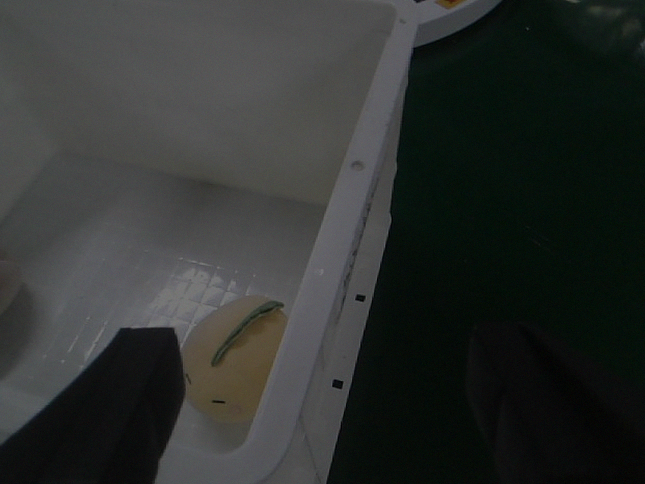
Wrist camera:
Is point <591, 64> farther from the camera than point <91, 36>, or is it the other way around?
Point <591, 64>.
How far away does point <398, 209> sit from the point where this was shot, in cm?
44.2 centimetres.
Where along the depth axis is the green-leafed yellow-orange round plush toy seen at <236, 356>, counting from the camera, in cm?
32.9 centimetres.
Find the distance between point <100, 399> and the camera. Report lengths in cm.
8.7 centimetres.
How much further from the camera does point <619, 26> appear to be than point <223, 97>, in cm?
19.9 centimetres.
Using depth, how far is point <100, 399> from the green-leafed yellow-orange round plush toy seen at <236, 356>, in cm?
24.7 centimetres.
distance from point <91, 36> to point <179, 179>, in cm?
14.6 centimetres.
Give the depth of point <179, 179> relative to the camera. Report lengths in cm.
48.4 centimetres.
